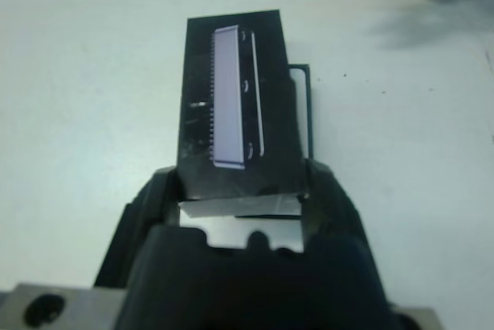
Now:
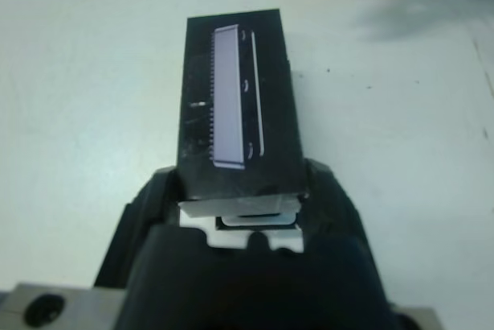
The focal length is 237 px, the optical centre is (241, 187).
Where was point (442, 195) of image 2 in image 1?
[449, 199]
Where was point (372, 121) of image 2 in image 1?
[382, 125]
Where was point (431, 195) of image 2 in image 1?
[438, 199]
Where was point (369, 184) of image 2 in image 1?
[377, 185]
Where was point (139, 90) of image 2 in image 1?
[162, 89]
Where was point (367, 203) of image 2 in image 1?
[374, 203]
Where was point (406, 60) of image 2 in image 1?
[417, 69]
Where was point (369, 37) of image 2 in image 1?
[382, 46]
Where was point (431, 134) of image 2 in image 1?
[440, 139]
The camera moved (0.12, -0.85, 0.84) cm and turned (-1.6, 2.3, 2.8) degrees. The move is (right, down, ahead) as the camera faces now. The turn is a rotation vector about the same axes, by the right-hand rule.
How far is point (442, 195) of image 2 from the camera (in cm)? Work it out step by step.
Same point in image 1: (449, 199)
Lens distortion: small
With the camera's turn undone = (449, 199) rotated by (1.6, -2.3, -2.8) degrees = (433, 182)
Parallax in y = 182 - 195 = -13 px
Pixels from centre = 182 - 187 = -5 px
Depth = (focal length * move down - pixels from centre * move ahead) / parallax = (237 * (-0.85) - (-5) * 0.84) / (-13) = (-201.45 - (-4.2)) / (-13) = -197.25 / (-13) = 15.2 cm
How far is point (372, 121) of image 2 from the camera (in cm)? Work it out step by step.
Same point in image 1: (382, 125)
Lens distortion: small
With the camera's turn undone = (382, 125) rotated by (1.6, -2.3, -2.8) degrees = (367, 113)
Parallax in y = 113 - 121 = -8 px, too small to triangulate
Estimated depth ≈ 16.8 cm
